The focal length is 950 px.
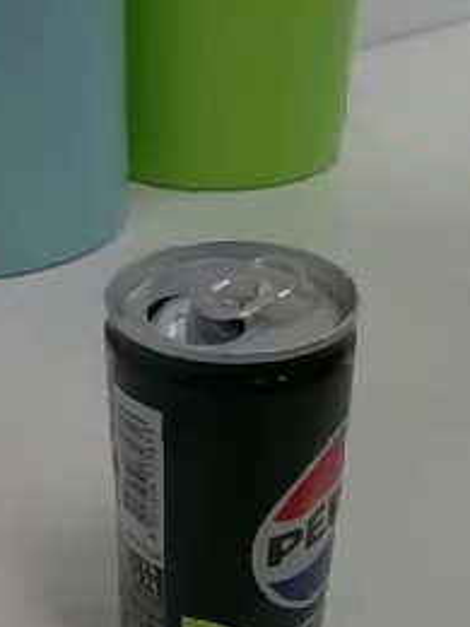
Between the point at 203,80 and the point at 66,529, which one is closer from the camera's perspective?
the point at 66,529

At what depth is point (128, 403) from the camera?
189 mm

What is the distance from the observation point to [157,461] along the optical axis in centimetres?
19.0

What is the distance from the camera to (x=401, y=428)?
0.336m

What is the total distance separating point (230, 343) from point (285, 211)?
0.342 metres

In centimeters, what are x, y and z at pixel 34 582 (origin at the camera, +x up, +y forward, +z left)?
(-7.7, 26.2, 5.7)

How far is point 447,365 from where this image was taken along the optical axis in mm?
375

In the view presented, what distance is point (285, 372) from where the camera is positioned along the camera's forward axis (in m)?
0.179

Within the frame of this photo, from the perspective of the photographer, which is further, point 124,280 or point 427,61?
point 427,61

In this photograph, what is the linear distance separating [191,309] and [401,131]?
0.470 meters

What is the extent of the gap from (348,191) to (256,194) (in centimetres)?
5.1

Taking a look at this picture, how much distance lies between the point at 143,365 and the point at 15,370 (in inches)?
7.89

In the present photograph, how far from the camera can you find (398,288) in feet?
1.434

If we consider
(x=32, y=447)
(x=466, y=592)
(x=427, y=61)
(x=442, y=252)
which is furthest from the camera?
(x=427, y=61)

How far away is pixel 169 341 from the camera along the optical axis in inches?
7.14

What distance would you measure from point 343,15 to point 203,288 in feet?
1.226

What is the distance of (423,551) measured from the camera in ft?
0.909

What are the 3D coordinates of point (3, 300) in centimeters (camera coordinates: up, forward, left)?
(0.6, 42.3, 10.4)

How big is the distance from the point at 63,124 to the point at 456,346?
0.195 meters

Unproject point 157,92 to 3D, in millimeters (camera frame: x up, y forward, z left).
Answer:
(115, 519, 42)

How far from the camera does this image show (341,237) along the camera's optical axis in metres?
0.487

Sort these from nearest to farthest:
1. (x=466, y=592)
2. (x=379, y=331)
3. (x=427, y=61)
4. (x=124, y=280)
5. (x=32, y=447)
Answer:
(x=124, y=280) < (x=466, y=592) < (x=32, y=447) < (x=379, y=331) < (x=427, y=61)

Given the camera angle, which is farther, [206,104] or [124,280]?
[206,104]
